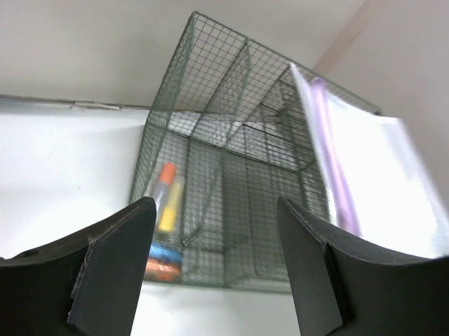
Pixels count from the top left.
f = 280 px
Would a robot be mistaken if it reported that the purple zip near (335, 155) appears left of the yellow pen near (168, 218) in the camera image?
Yes.
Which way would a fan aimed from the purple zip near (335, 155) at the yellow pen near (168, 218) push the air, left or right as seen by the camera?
Left.
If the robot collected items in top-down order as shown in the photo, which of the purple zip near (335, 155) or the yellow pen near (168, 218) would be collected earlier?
The purple zip.
